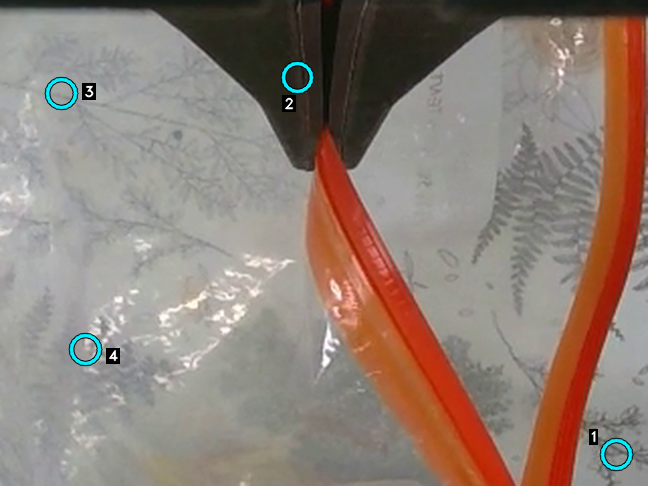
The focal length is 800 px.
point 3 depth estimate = 32.8 cm
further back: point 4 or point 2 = Point 4
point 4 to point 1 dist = 22.5 cm
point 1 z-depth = 32.8 cm
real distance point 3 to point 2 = 25.6 cm
